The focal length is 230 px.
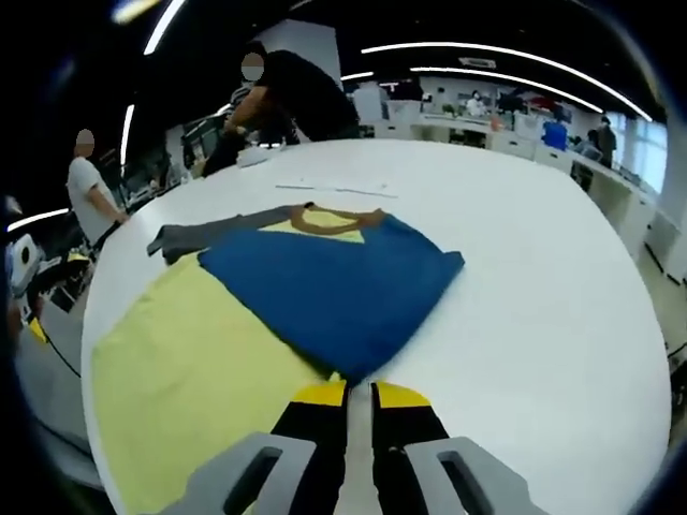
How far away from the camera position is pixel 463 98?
10.466ft

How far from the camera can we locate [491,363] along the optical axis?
112mm

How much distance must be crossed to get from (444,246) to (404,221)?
0.069 m

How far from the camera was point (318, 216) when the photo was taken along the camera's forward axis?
11.82 inches

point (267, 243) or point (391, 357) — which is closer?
point (391, 357)

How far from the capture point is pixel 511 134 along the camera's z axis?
4.249 feet

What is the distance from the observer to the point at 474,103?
123.84 inches

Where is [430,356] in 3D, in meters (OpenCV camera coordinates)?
(0.046, 0.050, 0.126)

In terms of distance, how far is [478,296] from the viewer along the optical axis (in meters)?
0.158

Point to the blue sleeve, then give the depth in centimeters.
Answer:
[333, 284], 17.9 centimeters

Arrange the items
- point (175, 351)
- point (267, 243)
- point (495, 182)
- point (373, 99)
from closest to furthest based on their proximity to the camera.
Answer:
point (175, 351), point (267, 243), point (495, 182), point (373, 99)

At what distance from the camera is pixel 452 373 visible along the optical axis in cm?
11.3

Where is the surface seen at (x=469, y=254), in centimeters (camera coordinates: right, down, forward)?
(11.4, -1.9, 20.6)

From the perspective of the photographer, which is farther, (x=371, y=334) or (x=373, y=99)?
(x=373, y=99)

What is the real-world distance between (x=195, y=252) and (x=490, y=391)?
1.245 feet

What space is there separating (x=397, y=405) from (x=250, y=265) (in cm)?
19.1

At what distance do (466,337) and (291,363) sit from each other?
0.114m

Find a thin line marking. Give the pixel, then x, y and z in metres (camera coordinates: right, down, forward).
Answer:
[338,190], at (-0.029, -0.149, 0.385)

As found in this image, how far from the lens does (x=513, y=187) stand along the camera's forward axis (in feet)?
1.128
